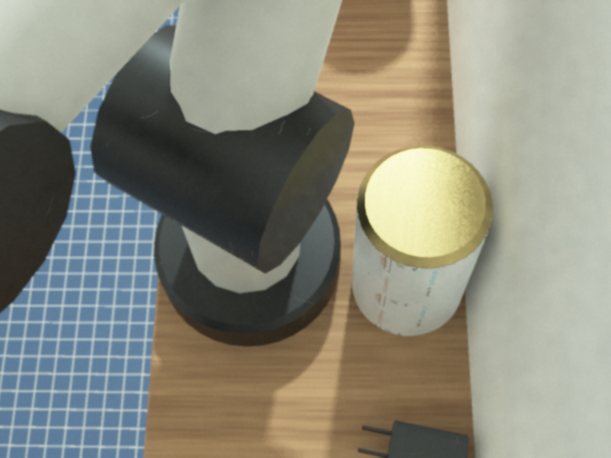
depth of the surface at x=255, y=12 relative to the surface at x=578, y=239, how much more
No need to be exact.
2 inches

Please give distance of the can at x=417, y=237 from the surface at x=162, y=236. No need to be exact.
7 inches

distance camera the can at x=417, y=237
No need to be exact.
17 inches

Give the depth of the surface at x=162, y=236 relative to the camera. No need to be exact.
21 inches

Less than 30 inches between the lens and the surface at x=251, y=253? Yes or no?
yes

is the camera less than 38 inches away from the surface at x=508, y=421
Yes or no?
yes

